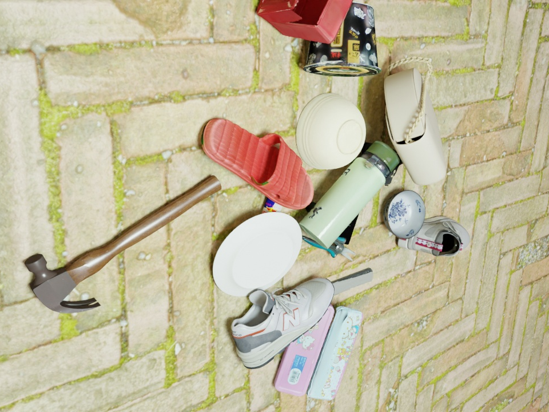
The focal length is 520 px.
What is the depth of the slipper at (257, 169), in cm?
91.4
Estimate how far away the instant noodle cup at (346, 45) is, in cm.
92.7
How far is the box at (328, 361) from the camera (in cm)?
113.6
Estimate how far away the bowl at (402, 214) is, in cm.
121.1
